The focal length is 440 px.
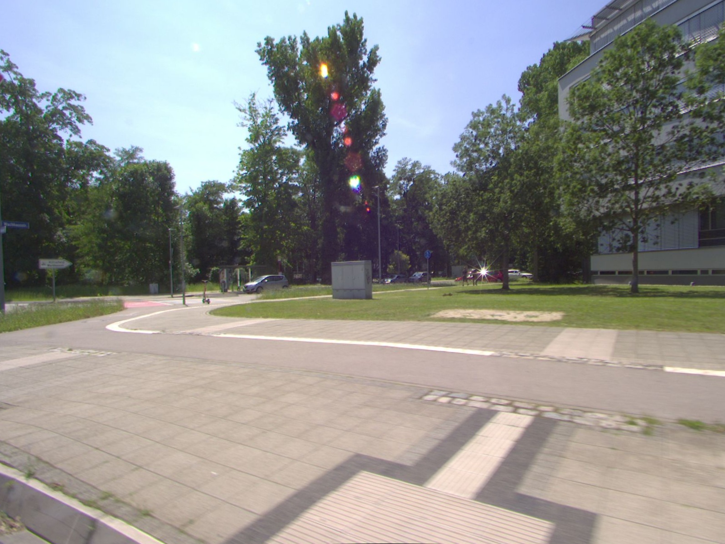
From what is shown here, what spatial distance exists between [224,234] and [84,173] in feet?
67.5

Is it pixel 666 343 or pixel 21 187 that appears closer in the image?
pixel 666 343

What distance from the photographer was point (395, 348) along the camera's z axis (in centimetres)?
697

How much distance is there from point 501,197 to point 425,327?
623 inches

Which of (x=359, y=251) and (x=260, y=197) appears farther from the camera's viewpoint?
(x=359, y=251)

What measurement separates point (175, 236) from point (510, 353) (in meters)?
44.6

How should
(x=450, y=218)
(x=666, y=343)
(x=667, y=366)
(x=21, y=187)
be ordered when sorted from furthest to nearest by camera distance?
(x=21, y=187), (x=450, y=218), (x=666, y=343), (x=667, y=366)

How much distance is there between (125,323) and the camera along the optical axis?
42.8ft

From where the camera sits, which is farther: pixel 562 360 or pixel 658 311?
pixel 658 311

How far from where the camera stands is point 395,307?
1318 cm

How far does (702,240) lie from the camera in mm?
24474

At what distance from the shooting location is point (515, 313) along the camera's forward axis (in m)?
10.9

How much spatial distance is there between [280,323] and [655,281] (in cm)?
2630

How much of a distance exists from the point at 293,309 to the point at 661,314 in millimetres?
10099

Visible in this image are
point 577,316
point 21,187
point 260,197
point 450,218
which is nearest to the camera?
point 577,316

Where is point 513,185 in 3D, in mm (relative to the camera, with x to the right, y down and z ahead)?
(7862, -4334, 22848)

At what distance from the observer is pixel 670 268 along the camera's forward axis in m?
26.2

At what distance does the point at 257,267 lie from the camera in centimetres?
4474

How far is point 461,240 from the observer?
2880 centimetres

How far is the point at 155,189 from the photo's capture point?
43171 mm

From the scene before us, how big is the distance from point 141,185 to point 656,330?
46266 mm

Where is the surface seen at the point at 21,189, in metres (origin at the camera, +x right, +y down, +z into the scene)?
(-29.82, -6.95, 40.77)

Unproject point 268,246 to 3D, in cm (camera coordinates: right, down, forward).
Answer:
(-1042, -267, 5050)
